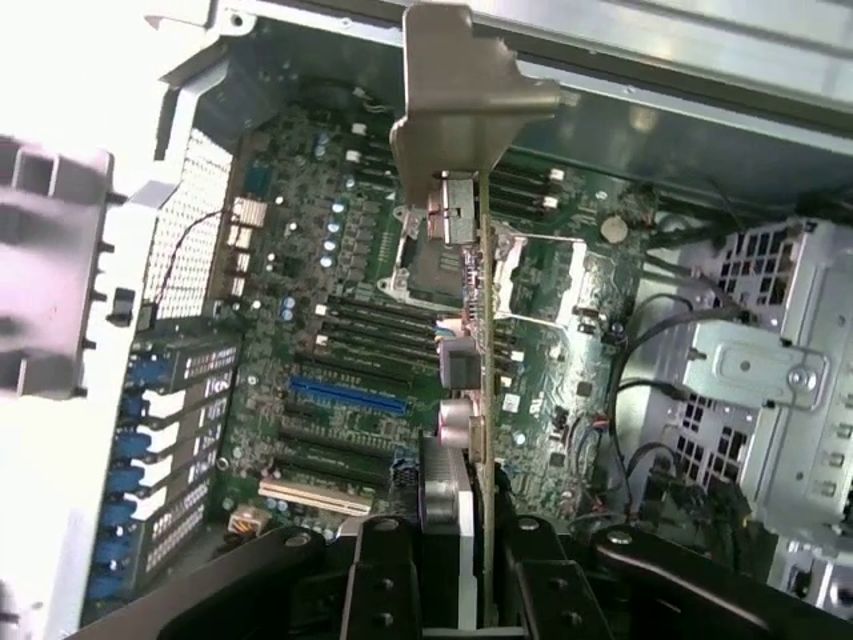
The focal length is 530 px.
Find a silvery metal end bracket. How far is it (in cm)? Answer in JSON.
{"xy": [472, 100], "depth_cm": 9.0}
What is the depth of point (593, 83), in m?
0.246
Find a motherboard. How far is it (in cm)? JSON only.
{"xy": [348, 306], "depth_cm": 39.6}
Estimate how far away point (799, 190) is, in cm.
33.1
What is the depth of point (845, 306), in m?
0.320
